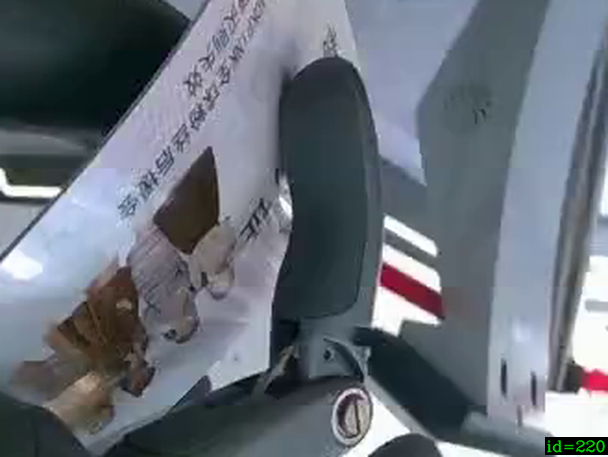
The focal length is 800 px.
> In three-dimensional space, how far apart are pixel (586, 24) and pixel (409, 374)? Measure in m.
About 0.671 metres
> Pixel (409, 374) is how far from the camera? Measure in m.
About 1.146 metres
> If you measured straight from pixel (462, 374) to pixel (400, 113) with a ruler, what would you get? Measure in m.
About 1.785 metres
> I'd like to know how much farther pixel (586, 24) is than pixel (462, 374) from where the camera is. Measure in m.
About 0.210 metres
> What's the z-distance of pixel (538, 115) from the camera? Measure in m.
About 1.256 metres
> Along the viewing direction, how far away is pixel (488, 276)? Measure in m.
About 1.168 metres
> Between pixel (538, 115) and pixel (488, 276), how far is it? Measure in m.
About 0.280 metres
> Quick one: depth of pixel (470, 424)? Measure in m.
About 1.077 metres
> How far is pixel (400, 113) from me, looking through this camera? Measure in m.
About 2.813 metres
